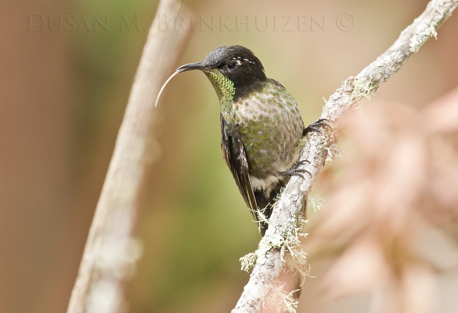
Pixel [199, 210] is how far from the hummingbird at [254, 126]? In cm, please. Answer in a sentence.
The actual distance between the hummingbird at [254, 126] and pixel [199, 210] is close to 6.7 cm.
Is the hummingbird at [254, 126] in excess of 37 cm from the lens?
Nope
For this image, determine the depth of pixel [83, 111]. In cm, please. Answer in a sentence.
The camera sees pixel [83, 111] at a depth of 21.6 cm.
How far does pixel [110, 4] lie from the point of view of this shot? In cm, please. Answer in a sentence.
Looking through the camera, pixel [110, 4] is about 21.7 cm away.
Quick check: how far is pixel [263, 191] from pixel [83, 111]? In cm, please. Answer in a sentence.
distance from pixel [263, 191] to pixel [83, 111] is roughly 9.0 cm
